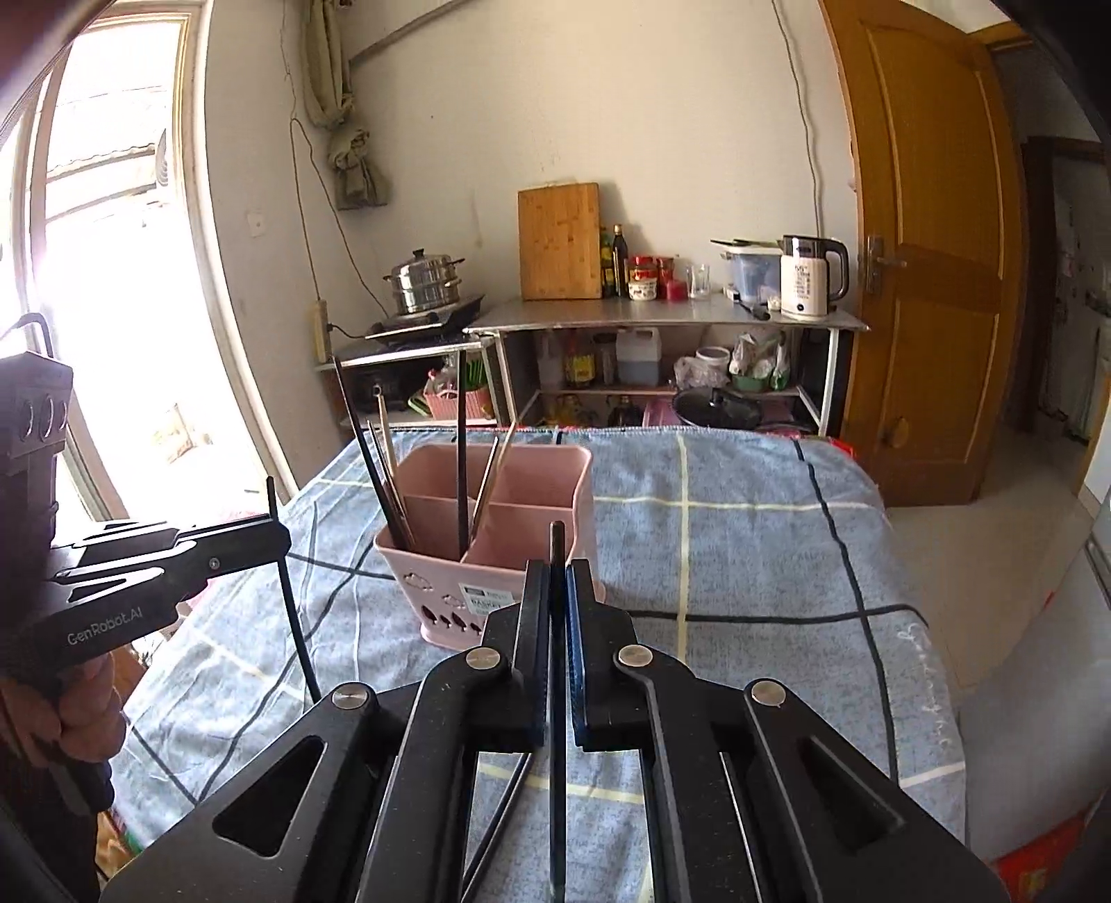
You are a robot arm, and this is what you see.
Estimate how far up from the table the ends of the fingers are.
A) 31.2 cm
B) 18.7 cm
B
